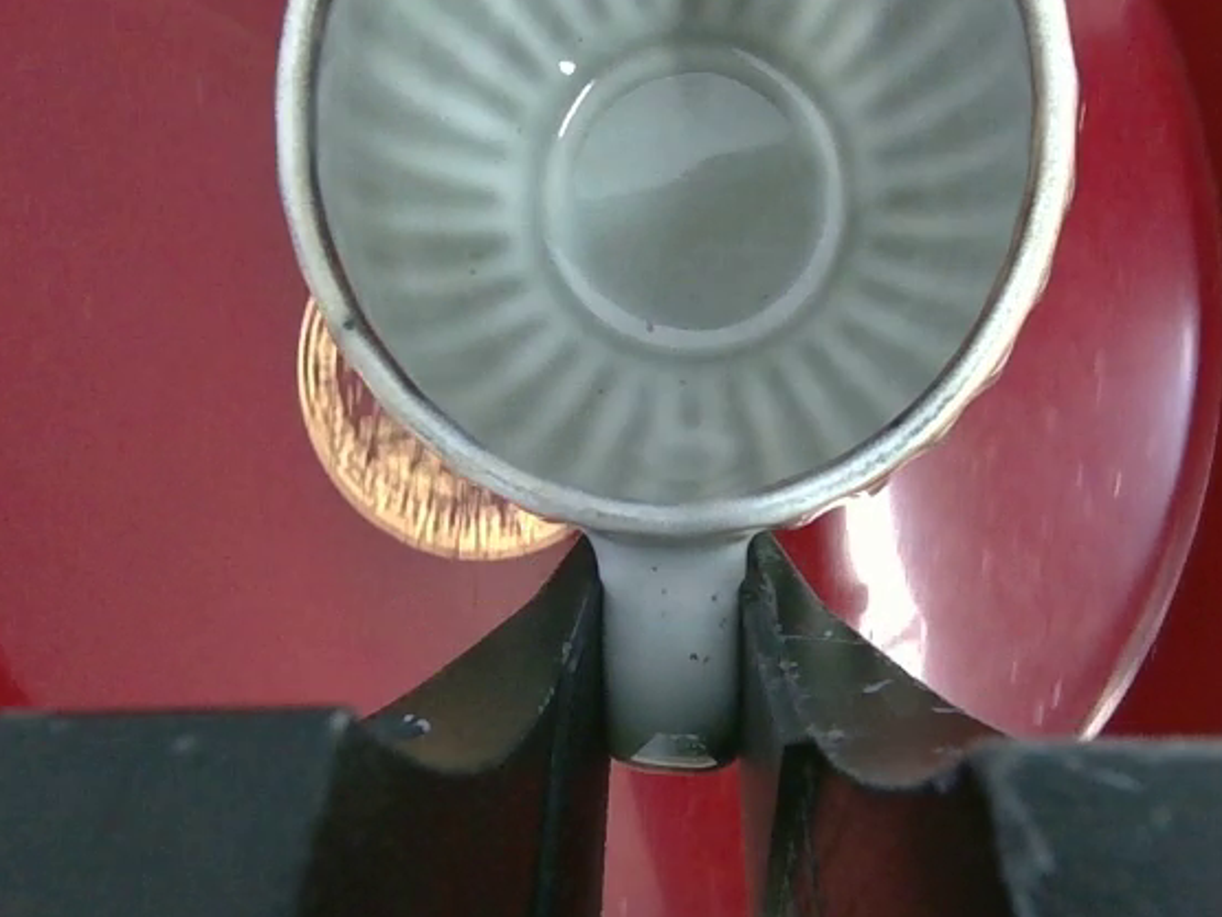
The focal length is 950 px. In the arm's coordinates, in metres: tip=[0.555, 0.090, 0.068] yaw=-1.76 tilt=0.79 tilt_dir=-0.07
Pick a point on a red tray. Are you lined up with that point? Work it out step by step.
Red tray: at (42, 522)
Going straight down, the gripper lands at: (677, 547)
Offset right in the picture ≈ -0.138 m
Offset up in the picture ≈ -0.007 m (measured in the arm's xy plane; from this camera angle, the point appears above the landing spot)
Picture right, in the arm's axes = (cos(yaw), sin(yaw)) = (cos(-1.76), sin(-1.76)) = (-0.188, -0.982)
Picture up, in the arm's axes = (-sin(yaw), cos(yaw)) = (0.982, -0.188)
Move = offset right * picture right + offset up * picture up = -0.138 * (-0.188, -0.982) + (-0.007) * (0.982, -0.188) = (0.019, 0.137) m
New position = tip + move = (0.555, 0.090) + (0.019, 0.137) = (0.574, 0.227) m
Distance to move = sqrt(0.019^2 + 0.137^2) = 0.138 m
Lined up (within 0.02 m)? 0.138 >= 0.02, so no
